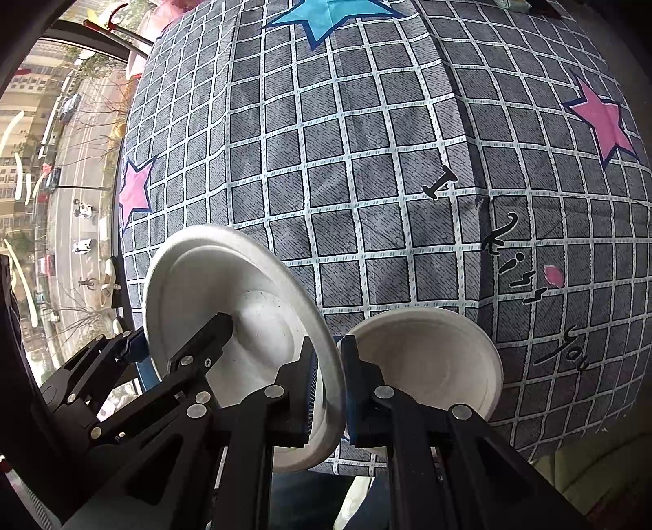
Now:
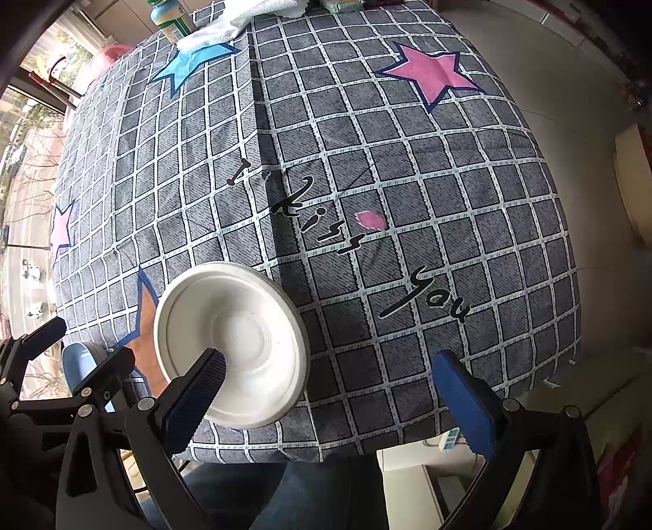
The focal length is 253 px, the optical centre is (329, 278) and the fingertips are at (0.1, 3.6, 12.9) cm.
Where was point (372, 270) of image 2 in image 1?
[542, 323]
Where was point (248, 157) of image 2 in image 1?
[452, 168]
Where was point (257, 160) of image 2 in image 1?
[467, 176]
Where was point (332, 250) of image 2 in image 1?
[519, 298]
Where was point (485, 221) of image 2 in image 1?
[620, 292]
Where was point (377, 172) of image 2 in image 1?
[566, 226]
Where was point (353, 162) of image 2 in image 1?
[550, 209]
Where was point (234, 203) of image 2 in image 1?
[433, 221]
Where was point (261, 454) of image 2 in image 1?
[383, 472]
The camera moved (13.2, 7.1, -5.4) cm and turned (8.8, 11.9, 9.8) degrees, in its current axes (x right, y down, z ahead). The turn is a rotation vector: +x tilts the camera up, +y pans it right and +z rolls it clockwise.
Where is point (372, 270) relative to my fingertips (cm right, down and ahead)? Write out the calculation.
Same point in image 1: (542, 323)
Lens distortion: too large to triangulate
Depth by eye: about 27.3 cm
Right of the camera = (x - centre x) * depth / focal length = (372 - 329) * 27.3 / 253 = 4.6 cm
Down from the camera = (y - centre y) * depth / focal length = (270 - 278) * 27.3 / 253 = -0.9 cm
From the fingertips = (right, down, depth) - fingertips = (4.6, -0.9, 27.3) - (0.1, 3.6, 12.9) = (4.5, -4.5, 14.4) cm
Between the fingers? no
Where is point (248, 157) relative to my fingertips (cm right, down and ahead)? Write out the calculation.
Same point in image 1: (452, 168)
Lens distortion: too large to triangulate
Depth by eye: about 27.9 cm
Right of the camera: about -10.1 cm
Down from the camera: about -15.1 cm
From the fingertips = (right, down, depth) - fingertips = (-10.1, -15.1, 27.9) - (0.1, 3.6, 12.9) = (-10.2, -18.7, 15.0) cm
Between the fingers? no
